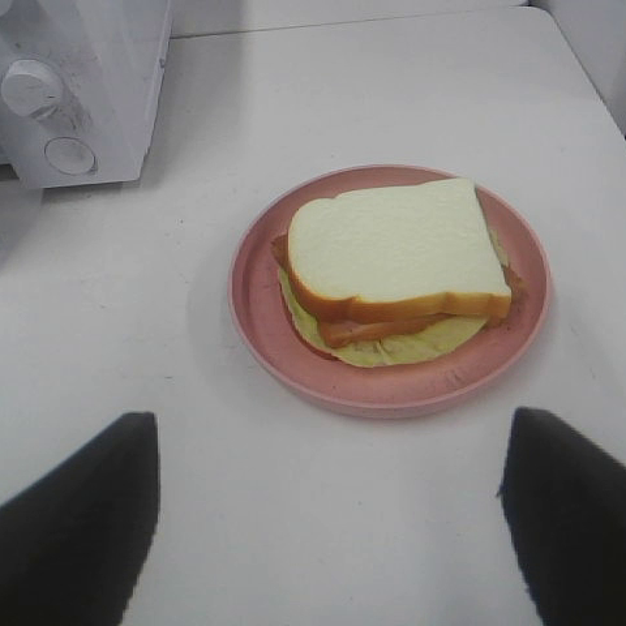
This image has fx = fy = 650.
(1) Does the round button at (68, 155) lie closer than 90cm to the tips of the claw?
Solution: Yes
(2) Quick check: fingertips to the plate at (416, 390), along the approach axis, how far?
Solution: 24.2cm
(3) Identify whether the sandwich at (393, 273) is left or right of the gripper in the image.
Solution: Right
